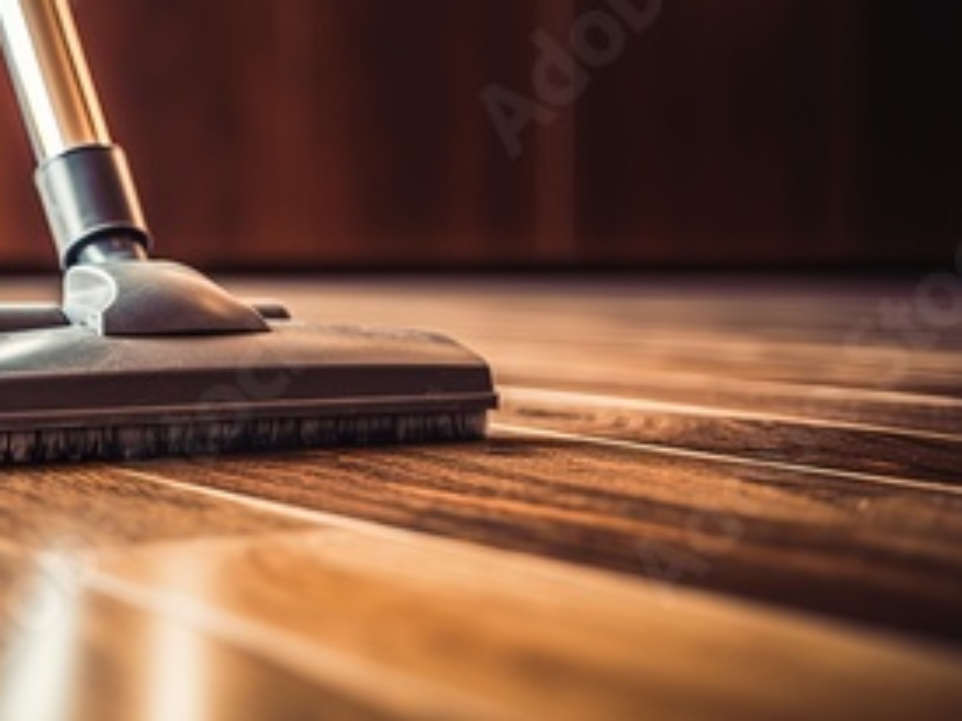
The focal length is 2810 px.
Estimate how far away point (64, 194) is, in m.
1.312
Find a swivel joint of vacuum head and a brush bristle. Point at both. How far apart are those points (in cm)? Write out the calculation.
Swivel joint of vacuum head: at (92, 204), depth: about 130.4 cm
Brush bristle: at (166, 439), depth: about 120.0 cm
Offset in the image plane: about 11.0 cm
Depth offset = 130.4 - 120.0 = 10.4 cm
Distance = sqrt(offset in the image plane^2 + depth offset^2) = sqrt(11.0^2 + 10.4^2) = 15.1 cm
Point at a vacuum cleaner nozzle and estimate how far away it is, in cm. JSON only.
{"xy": [155, 383], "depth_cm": 119.1}
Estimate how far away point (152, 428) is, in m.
1.196
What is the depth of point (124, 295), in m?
1.224
